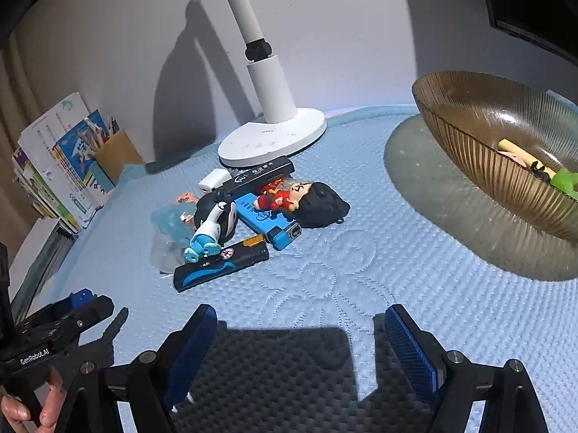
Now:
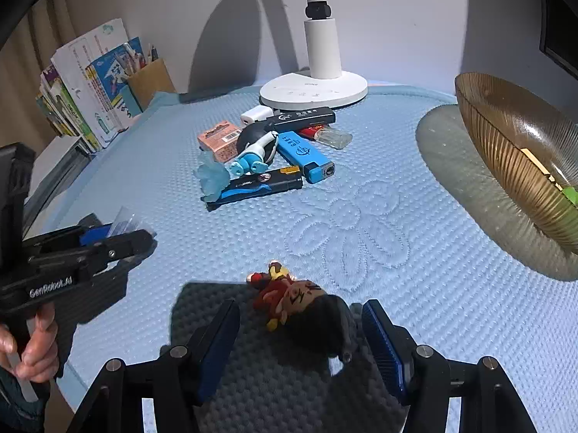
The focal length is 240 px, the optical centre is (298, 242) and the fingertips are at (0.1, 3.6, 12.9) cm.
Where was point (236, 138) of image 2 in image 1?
[194, 213]
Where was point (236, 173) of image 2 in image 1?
[192, 259]
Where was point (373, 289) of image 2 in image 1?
[360, 361]
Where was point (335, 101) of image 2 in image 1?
[294, 145]
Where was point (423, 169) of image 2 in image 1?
[399, 202]
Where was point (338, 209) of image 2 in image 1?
[311, 276]
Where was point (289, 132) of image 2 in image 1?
[247, 195]
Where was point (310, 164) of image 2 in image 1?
[274, 229]
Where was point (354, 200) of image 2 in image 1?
[327, 260]
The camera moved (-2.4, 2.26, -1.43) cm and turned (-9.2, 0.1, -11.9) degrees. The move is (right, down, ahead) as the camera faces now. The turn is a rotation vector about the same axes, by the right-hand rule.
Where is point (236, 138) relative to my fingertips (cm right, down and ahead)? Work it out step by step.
Match in image 1: (194, 213)
Lens distortion: small
Without the rotation = (194, 213) rotated by (9.2, -0.1, 11.9) degrees = (202, 151)
Parallax in x = 202 - 236 = -34 px
Pixels from centre = 202 - 298 = -96 px
Depth = (focal length · move right - pixels from centre · move ahead) / parallax = (240 · (-2.4) - (-96) · (-1.43)) / (-34) = (-576 - 137.28) / (-34) = -713.28 / (-34) = 21.0 cm
Right of the camera ≈ -6.0 cm
Down from the camera ≈ -10.1 cm
From the fingertips = (right, down, depth) - fingertips = (-6.0, -10.1, 21.0) - (0.1, 3.6, 12.9) = (-6.1, -13.7, 8.1) cm
Between the fingers? no
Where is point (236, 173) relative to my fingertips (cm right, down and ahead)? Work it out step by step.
Match in image 1: (192, 259)
Lens distortion: too large to triangulate
Depth by eye ≈ 17.3 cm
Right of the camera ≈ -4.7 cm
Down from the camera ≈ -5.3 cm
From the fingertips = (right, down, depth) - fingertips = (-4.7, -5.3, 17.3) - (0.1, 3.6, 12.9) = (-4.8, -8.9, 4.4) cm
Between the fingers? no
